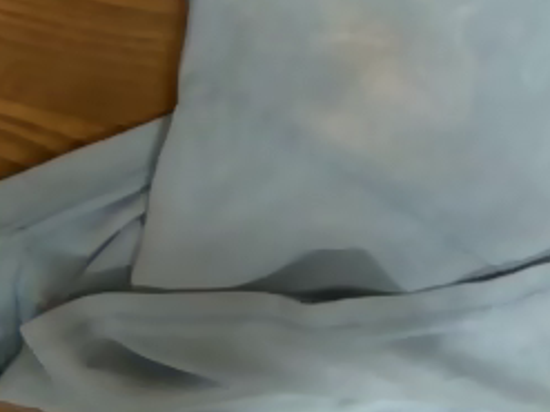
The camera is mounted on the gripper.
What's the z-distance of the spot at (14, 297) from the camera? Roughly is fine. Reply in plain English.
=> Close to 27 centimeters.
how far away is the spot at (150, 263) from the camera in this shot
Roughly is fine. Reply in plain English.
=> Depth: 26 centimeters.
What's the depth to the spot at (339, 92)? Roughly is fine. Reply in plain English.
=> I'd estimate 25 centimeters.
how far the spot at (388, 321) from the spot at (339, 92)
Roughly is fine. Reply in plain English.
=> About 9 centimeters apart.
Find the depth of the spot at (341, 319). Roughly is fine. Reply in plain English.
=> 27 centimeters or so.
